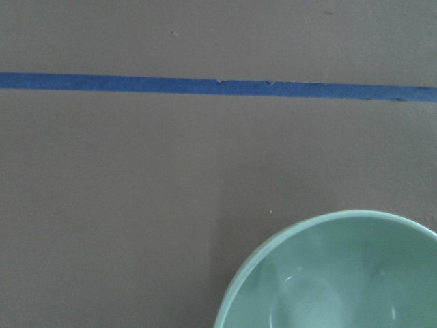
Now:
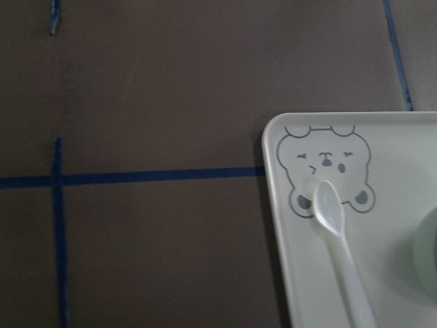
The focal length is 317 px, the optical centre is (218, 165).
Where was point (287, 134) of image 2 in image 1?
out of view
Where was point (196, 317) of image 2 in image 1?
out of view
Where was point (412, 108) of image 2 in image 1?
out of view
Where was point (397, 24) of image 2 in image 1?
out of view
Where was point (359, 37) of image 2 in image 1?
out of view
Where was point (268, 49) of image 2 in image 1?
out of view
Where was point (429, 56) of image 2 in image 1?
out of view
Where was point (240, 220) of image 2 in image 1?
out of view
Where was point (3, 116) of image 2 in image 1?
out of view
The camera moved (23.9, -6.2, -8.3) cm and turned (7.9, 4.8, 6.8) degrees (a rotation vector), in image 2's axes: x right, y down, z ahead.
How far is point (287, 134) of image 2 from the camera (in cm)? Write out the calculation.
In image 1: out of view, so can't triangulate
Depth ≈ 36.4 cm
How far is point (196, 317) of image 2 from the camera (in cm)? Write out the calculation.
In image 1: out of view, so can't triangulate
Depth ≈ 30.7 cm
